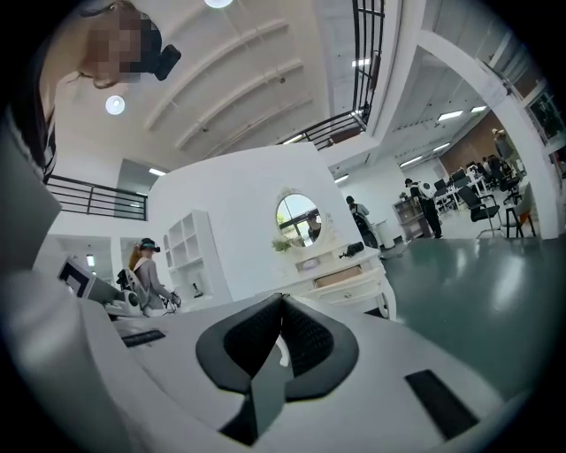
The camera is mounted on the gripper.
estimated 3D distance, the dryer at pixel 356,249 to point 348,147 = 9.3 feet
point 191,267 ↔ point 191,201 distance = 3.5 feet
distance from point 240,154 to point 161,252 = 6.8 feet
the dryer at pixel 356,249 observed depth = 3.1 feet
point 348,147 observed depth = 8.8 feet
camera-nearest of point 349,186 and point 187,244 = Point 187,244
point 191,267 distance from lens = 5.3 feet
